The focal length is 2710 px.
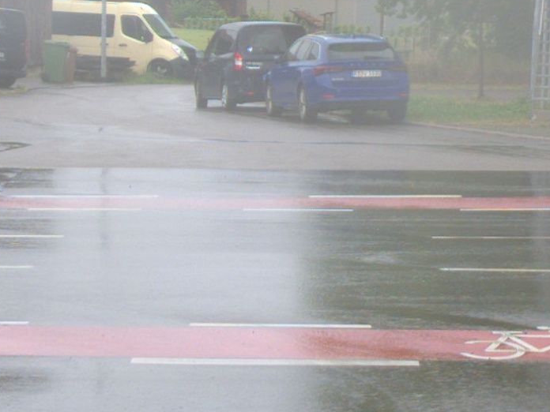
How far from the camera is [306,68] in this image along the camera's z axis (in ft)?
154

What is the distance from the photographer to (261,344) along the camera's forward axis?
1547 centimetres

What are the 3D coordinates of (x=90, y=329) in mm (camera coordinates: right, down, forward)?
(-1074, 718, 15791)

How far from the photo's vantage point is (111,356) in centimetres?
1478

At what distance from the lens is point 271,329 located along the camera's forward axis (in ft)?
52.5

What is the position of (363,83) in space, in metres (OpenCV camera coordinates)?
(1.45, -2.01, 44.64)

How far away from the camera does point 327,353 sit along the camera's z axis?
48.8ft

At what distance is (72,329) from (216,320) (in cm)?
93

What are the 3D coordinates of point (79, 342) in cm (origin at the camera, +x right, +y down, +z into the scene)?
(-111, 76, 1530)

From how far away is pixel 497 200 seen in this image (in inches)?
1037

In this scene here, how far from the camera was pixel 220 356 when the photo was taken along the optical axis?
587 inches

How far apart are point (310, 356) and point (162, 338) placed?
117cm

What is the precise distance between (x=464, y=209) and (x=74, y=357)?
36.3ft

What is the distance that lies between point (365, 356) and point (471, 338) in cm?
93

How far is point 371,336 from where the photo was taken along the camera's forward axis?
1566cm

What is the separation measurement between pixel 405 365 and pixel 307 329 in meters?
1.70

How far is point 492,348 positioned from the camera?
15210 millimetres
